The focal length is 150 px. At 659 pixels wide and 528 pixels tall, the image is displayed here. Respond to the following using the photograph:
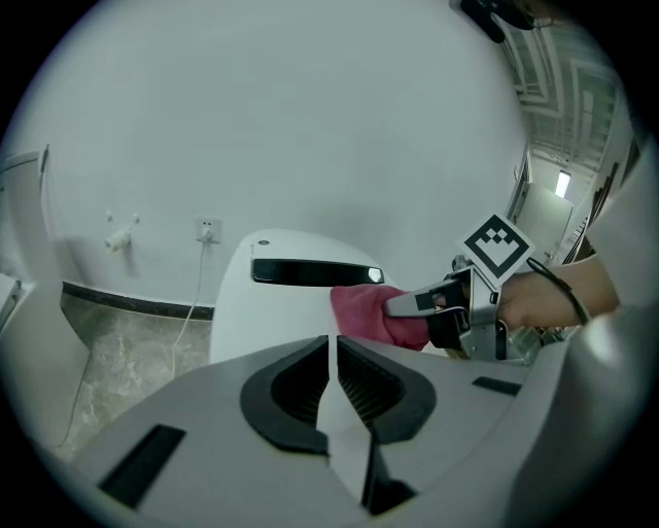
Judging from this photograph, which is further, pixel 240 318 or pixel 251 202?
pixel 251 202

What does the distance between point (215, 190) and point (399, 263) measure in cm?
88.1

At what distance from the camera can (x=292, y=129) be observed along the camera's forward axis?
37.0 centimetres

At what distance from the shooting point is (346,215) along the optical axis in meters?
0.574

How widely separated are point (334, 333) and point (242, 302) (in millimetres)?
133

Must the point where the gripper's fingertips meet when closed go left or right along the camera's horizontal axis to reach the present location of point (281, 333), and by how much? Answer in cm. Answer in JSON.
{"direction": "left", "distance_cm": 6.8}

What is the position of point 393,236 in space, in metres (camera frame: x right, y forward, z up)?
(0.307, 0.710, 0.127)

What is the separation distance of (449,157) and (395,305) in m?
0.863

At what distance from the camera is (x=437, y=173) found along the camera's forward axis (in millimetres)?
603

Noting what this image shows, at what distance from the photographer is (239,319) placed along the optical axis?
0.172m

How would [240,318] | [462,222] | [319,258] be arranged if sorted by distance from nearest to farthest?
1. [240,318]
2. [319,258]
3. [462,222]

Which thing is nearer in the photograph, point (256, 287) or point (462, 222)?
point (256, 287)

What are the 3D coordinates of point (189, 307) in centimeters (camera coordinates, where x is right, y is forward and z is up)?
(-60.8, 52.6, -19.5)

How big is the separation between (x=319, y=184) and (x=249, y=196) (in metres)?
0.228

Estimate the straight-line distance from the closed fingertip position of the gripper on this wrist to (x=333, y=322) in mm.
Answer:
118

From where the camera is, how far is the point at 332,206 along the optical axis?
1.764ft

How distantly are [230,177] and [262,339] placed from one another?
1.510ft

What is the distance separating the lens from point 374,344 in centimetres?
9.4

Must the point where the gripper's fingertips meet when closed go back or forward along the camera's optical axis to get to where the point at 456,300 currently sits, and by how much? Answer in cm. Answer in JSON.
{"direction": "forward", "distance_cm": 3.6}

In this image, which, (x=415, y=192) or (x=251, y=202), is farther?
(x=415, y=192)

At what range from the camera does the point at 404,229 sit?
2.327ft

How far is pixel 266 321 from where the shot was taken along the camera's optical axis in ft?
0.604

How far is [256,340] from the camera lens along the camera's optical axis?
0.527 feet

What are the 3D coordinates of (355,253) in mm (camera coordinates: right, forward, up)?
(72, 429, 28)

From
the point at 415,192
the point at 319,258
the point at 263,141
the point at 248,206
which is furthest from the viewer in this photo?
the point at 415,192

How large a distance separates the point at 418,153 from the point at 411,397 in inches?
30.97

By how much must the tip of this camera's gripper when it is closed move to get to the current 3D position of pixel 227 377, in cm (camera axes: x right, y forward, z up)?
(-5.1, -6.1, 0.6)
